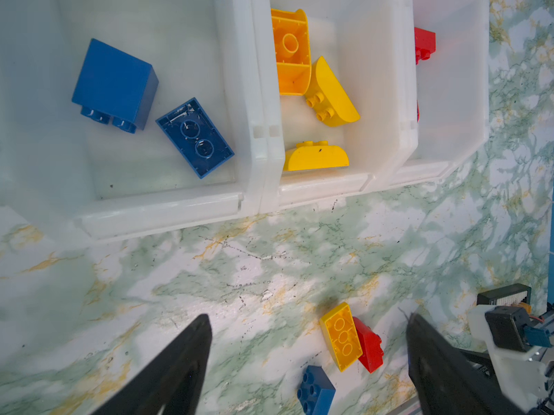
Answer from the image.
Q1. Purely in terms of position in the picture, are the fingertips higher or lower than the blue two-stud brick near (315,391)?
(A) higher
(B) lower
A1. A

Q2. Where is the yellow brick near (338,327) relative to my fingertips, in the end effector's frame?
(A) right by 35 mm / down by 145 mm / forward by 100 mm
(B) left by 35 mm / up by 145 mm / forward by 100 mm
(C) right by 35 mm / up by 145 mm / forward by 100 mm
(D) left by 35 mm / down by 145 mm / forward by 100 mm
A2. A

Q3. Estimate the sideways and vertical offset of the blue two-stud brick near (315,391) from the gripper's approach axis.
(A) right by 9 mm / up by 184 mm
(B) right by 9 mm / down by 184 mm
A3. B

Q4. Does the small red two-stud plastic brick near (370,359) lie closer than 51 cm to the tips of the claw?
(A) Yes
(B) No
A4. A

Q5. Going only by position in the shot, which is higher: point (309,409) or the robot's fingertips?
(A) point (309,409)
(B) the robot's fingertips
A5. B

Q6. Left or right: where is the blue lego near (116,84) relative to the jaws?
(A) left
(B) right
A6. A

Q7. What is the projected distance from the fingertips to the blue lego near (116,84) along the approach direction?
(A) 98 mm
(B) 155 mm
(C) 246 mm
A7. A

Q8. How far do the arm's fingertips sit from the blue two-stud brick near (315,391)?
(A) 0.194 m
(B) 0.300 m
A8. A

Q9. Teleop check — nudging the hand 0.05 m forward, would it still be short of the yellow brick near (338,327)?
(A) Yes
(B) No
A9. A

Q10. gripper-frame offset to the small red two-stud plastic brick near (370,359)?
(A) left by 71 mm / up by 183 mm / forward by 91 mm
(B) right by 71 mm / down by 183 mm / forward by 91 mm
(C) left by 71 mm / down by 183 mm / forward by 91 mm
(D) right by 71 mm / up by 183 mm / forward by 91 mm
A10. B

